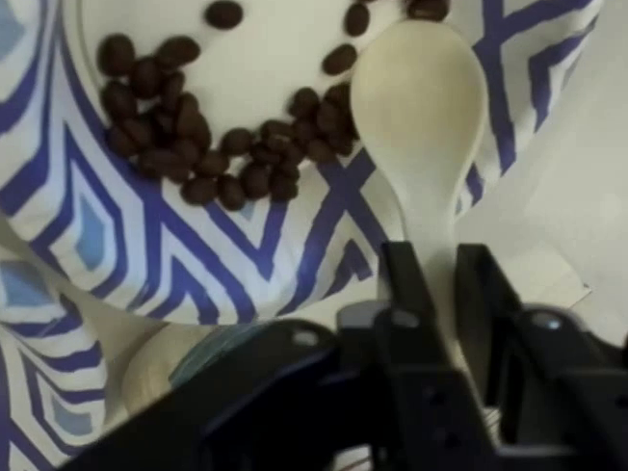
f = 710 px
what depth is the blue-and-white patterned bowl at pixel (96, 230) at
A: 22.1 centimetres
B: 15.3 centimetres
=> B
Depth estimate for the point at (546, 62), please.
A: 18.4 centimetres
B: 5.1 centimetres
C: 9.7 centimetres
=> A
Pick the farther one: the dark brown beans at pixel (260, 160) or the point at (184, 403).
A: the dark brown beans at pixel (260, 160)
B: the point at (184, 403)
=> A
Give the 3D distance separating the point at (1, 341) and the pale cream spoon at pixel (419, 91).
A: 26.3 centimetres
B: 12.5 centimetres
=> B
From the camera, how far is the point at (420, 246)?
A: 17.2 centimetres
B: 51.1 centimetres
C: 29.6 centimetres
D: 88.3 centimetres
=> A
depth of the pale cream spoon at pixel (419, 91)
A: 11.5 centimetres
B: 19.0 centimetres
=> B
